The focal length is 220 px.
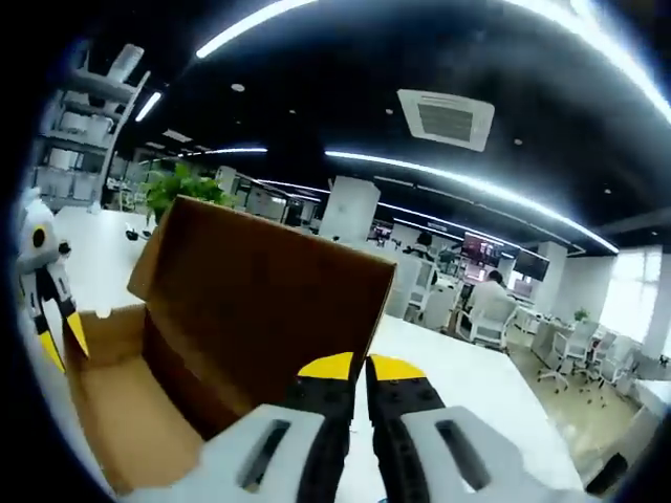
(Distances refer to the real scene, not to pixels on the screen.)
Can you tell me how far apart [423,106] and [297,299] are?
234.1 centimetres

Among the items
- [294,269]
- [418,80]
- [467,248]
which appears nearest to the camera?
[294,269]

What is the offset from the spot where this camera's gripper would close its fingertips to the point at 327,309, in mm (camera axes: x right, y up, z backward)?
(-31, 14, -34)

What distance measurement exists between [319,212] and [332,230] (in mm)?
551

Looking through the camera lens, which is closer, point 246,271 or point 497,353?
point 246,271

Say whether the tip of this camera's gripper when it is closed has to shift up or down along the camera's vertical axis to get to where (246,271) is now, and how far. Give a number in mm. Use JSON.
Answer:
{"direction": "up", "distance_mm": 40}

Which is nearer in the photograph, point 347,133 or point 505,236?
point 347,133

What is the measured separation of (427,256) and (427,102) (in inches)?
66.61

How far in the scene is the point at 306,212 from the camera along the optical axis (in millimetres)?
5196

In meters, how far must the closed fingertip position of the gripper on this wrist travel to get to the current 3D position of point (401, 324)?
0.701

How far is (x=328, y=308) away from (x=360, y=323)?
0.087 feet

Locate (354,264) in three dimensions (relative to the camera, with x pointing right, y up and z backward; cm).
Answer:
(0.1, -0.7, -16.1)

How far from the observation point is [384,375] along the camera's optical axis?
0.087m

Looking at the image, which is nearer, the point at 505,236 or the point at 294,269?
the point at 294,269

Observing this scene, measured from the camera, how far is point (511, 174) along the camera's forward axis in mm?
2432

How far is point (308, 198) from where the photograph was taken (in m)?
5.174

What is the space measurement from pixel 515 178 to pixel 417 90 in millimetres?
2054

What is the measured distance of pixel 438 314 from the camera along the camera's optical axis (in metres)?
2.580

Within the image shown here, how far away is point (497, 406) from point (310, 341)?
0.485m

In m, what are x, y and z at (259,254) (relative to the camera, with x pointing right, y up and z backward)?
(-0.086, 0.001, -0.188)

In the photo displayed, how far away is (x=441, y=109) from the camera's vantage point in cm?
170.3

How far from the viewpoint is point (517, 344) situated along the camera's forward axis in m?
3.109

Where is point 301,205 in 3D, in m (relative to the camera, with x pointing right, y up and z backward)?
(-1.283, 1.203, -5.163)

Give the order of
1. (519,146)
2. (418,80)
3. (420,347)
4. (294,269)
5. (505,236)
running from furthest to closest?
(505,236) → (519,146) → (418,80) → (420,347) → (294,269)

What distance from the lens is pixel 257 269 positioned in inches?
7.30

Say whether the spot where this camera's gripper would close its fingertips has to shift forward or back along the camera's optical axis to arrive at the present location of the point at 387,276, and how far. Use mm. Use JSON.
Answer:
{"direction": "forward", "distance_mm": 26}

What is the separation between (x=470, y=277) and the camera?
292.1 cm
